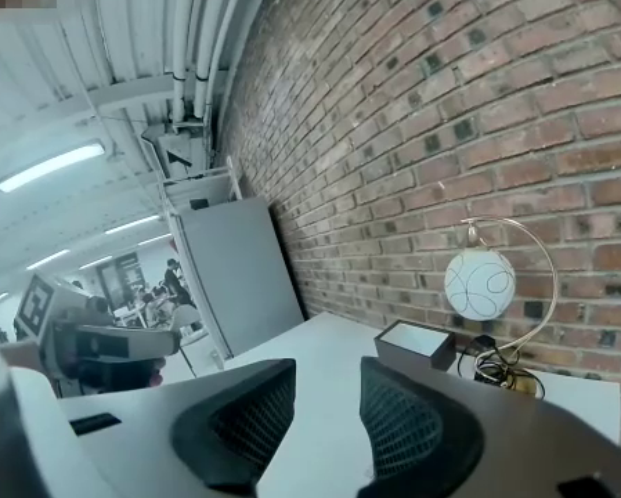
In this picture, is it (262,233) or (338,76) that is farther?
(262,233)

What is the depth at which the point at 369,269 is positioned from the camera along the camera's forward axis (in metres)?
0.745

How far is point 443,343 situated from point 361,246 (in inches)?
16.70

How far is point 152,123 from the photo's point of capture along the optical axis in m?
1.885

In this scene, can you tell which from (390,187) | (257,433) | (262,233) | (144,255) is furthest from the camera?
(144,255)

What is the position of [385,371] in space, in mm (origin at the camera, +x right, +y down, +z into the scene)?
(33, 56, 83)

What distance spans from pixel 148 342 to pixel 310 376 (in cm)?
60.4

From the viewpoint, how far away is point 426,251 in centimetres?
52.0

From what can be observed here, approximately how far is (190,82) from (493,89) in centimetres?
189.5

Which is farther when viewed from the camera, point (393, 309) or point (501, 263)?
point (393, 309)

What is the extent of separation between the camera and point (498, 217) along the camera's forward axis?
338mm

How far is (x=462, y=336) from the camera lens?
1.556 ft

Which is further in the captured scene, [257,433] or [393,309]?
[393,309]

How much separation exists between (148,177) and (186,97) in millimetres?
2020

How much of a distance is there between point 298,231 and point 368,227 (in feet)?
1.766

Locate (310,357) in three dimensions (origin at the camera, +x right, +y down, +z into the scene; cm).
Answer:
(-0.5, 42.2, 75.8)

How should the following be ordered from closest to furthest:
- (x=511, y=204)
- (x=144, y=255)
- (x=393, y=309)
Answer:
(x=511, y=204), (x=393, y=309), (x=144, y=255)

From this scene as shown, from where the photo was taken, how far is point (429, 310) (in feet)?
1.841

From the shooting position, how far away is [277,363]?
3.82 inches

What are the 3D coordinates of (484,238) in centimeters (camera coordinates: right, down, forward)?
(38.5, -2.6, 37.6)

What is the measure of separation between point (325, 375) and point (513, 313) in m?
0.575

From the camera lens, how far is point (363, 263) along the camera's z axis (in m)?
0.771

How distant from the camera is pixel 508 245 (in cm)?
33.2
